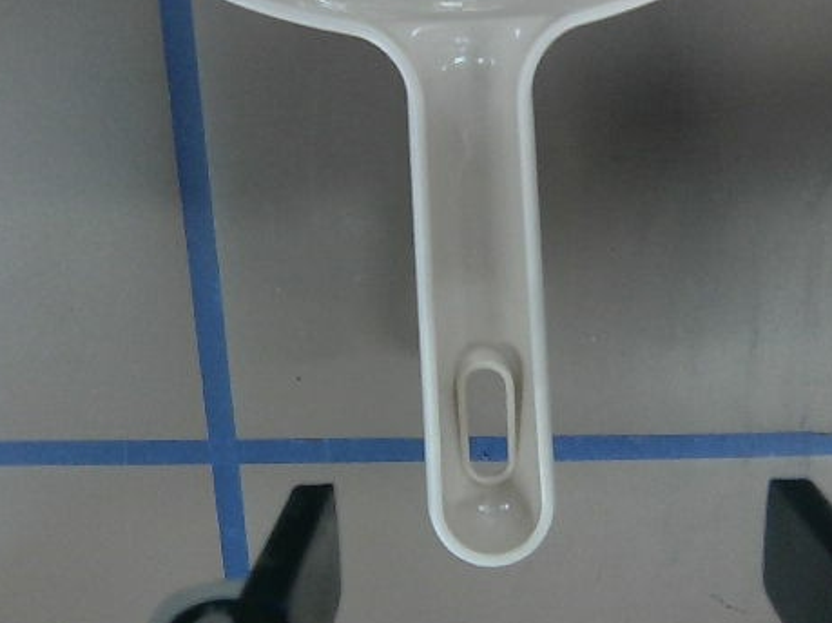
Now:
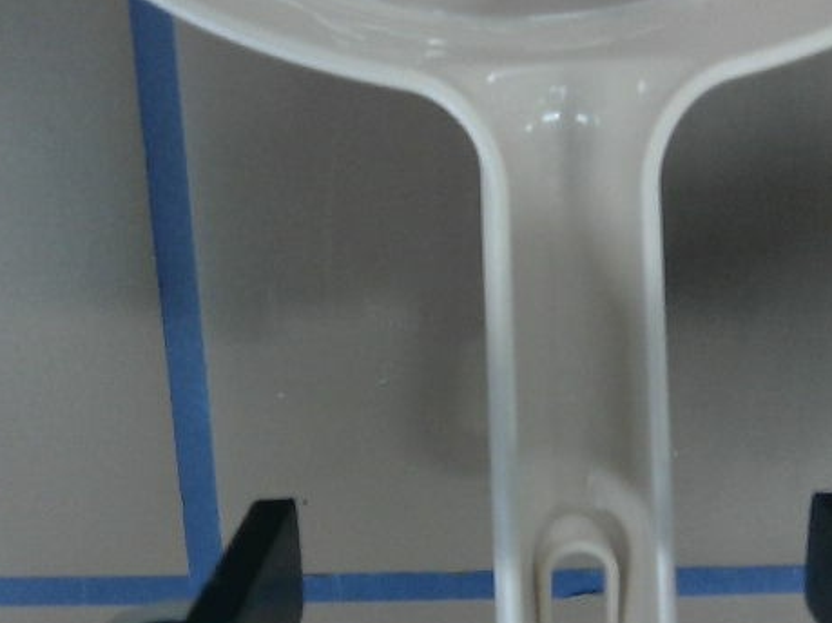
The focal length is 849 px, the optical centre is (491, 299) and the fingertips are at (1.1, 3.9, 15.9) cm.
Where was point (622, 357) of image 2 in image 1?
[513, 226]
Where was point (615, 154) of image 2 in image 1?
[502, 85]
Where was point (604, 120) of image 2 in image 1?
[497, 61]
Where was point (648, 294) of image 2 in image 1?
[528, 178]
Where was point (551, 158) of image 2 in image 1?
[460, 90]
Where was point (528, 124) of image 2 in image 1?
[443, 65]
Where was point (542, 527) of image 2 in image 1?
[460, 355]
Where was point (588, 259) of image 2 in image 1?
[487, 163]
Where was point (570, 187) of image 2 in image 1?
[474, 111]
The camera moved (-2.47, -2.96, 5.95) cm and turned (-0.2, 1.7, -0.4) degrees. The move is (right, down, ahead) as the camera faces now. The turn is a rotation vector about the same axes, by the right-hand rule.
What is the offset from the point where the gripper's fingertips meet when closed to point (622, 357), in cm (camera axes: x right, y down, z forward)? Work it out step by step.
Match in image 1: (513, 226)
Lens distortion: small
Without the rotation = (513, 226) rotated by (0.2, -1.7, 0.4) degrees = (488, 223)
Disparity in x = 488 - 622 = -134 px
Pixels from centre = 488 - 491 = -3 px
Depth = (focal length * move right - pixels from centre * move ahead) / disparity = (849 * (-2.47) - (-3) * 5.95) / (-134) = (-2097.03 - (-17.85)) / (-134) = -2079.18 / (-134) = 15.5 cm
Right of the camera = (x - centre x) * depth / focal length = (622 - 491) * 15.5 / 849 = 2.4 cm
Down from the camera = (y - centre y) * depth / focal length = (357 - 299) * 15.5 / 849 = 1.1 cm
Offset = (right, down, depth) - fingertips = (2.4, 1.1, 15.5) - (1.1, 3.9, 15.9) = (1.3, -2.8, -0.4) cm
Between the fingers? no
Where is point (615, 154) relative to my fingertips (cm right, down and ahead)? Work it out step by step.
Match in image 1: (502, 85)
Lens distortion: small
Without the rotation = (502, 85) rotated by (0.2, -1.7, 0.4) degrees = (478, 82)
Disparity in x = 478 - 615 = -137 px
Pixels from centre = 478 - 491 = -13 px
Depth = (focal length * move right - pixels from centre * move ahead) / disparity = (849 * (-2.47) - (-13) * 5.95) / (-137) = (-2097.03 - (-77.35)) / (-137) = -2019.68 / (-137) = 14.7 cm
Right of the camera = (x - centre x) * depth / focal length = (615 - 491) * 14.7 / 849 = 2.1 cm
Down from the camera = (y - centre y) * depth / focal length = (154 - 299) * 14.7 / 849 = -2.5 cm
Offset = (right, down, depth) - fingertips = (2.1, -2.5, 14.7) - (1.1, 3.9, 15.9) = (1.0, -6.4, -1.2) cm
Between the fingers? no
